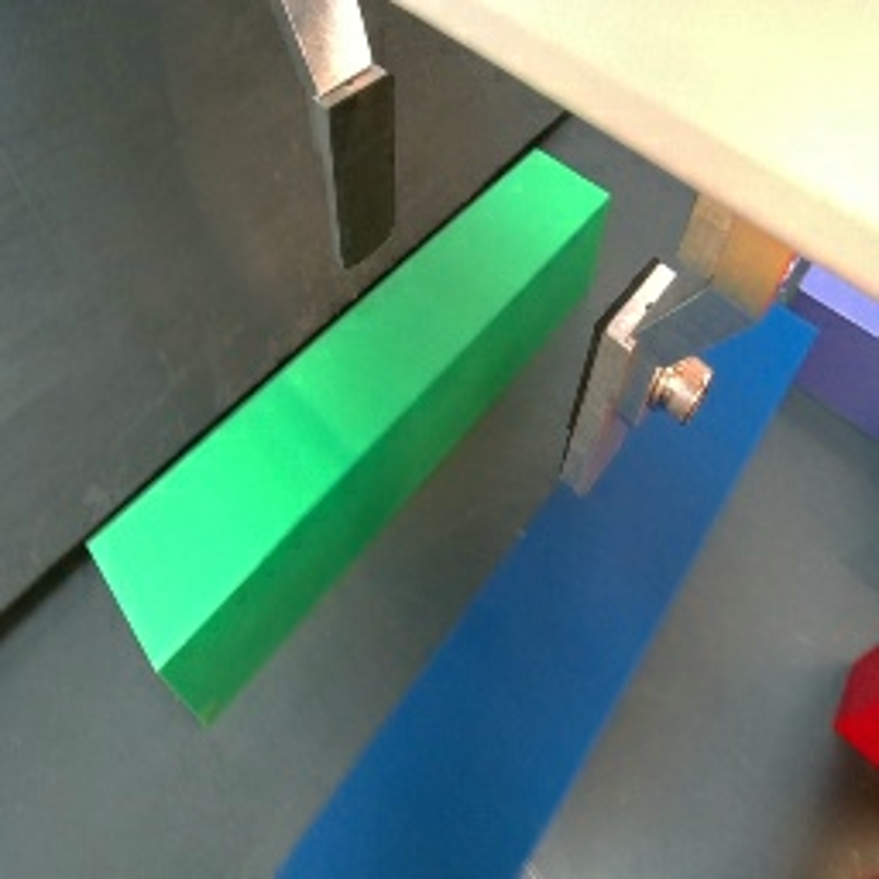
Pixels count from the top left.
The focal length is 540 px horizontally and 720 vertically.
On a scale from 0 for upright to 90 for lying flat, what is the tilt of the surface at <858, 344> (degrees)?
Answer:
0
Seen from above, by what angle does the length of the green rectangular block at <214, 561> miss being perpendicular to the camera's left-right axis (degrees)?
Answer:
42
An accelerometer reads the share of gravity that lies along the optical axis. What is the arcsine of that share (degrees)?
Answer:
53
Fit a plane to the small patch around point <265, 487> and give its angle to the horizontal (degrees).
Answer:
0
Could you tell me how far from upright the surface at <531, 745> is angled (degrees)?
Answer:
90
